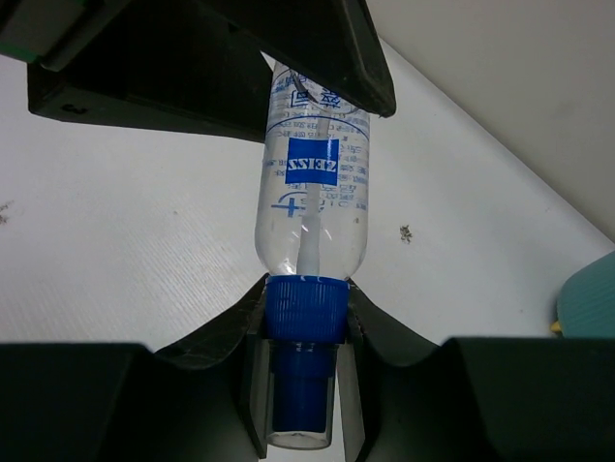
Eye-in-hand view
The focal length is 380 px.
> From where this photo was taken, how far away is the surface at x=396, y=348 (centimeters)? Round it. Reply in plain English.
8 cm or so.
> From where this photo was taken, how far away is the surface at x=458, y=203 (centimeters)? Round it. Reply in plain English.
45 cm or so.
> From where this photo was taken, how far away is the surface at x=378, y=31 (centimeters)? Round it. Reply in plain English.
62 cm or so.
